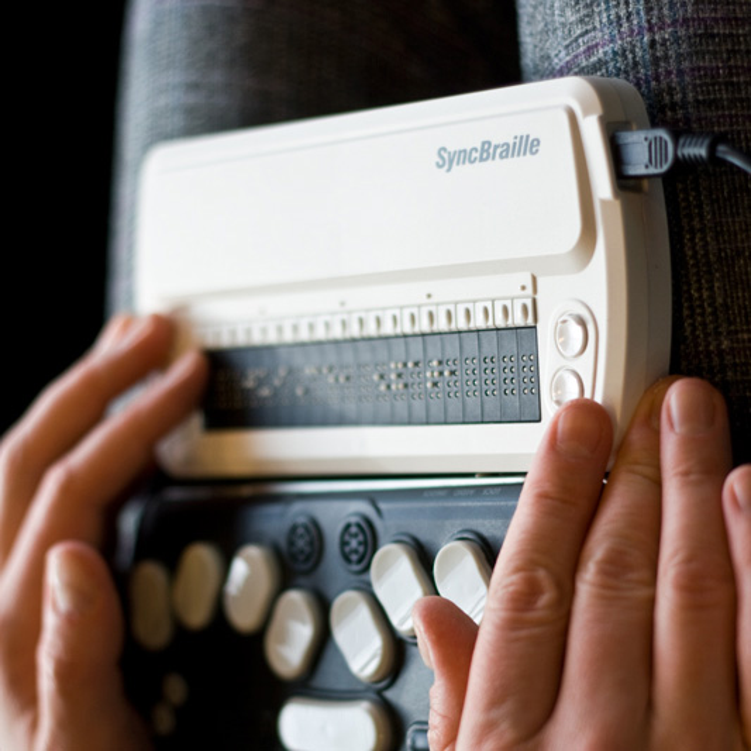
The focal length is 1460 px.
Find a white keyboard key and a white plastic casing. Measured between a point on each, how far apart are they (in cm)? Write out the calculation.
White keyboard key: pixel (333, 726), depth ≈ 50.1 cm
White plastic casing: pixel (414, 259), depth ≈ 48.6 cm
Offset across the image ≈ 16.2 cm
Depth offset = 50.1 − 48.6 = 1.5 cm
Distance = √(offset across the image² + depth offset²) = √(16.2² + 1.5²) = 16.3 cm
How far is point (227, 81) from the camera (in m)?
0.626
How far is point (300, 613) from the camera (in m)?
0.514
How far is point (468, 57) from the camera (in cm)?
62.0
